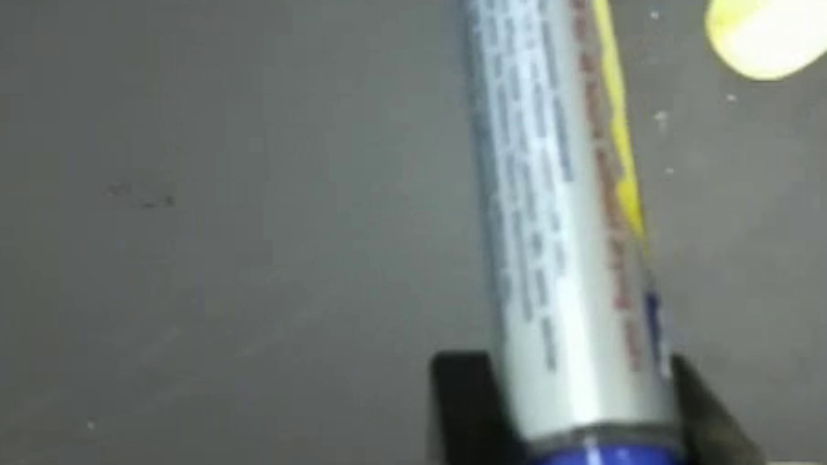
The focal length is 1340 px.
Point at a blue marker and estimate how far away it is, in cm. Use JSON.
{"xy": [586, 381], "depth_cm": 14.7}
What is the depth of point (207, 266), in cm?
40.3
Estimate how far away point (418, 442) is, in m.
0.42
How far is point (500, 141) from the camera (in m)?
0.16
